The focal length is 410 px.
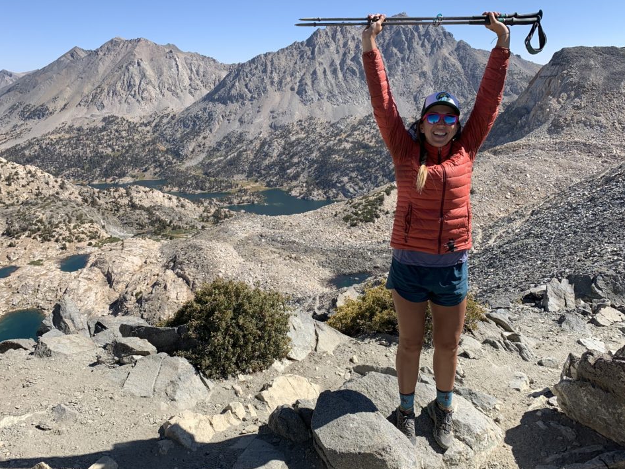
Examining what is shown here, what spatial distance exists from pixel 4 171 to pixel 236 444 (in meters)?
82.9

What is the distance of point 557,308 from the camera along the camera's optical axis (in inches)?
455

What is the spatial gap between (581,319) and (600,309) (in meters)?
1.10

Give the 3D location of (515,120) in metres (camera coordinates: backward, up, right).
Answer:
(-69.40, 19.25, 34.36)

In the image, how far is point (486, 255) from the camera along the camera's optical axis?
24351mm

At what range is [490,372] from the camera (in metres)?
7.56

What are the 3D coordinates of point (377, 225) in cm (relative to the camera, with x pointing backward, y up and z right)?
(-4421, 93, 695)

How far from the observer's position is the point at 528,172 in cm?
4556

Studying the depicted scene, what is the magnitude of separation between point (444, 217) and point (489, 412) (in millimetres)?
3515

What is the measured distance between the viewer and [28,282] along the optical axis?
3793 cm

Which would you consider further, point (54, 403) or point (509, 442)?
point (54, 403)

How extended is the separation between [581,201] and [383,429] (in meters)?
26.6

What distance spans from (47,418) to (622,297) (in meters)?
13.9

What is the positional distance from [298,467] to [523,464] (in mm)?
2674

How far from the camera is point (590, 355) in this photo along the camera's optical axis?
5.39 metres

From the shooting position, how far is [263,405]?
6.75 metres

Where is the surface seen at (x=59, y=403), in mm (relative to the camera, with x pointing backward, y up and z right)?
(-6262, -2530, -3785)

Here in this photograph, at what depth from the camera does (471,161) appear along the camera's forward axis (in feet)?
14.1

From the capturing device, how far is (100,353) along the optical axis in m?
8.11

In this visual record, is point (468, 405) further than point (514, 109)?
No

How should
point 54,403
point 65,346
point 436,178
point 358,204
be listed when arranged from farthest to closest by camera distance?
point 358,204 → point 65,346 → point 54,403 → point 436,178

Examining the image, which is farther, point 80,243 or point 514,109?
point 514,109

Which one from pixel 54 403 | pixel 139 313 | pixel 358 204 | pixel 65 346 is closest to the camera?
pixel 54 403
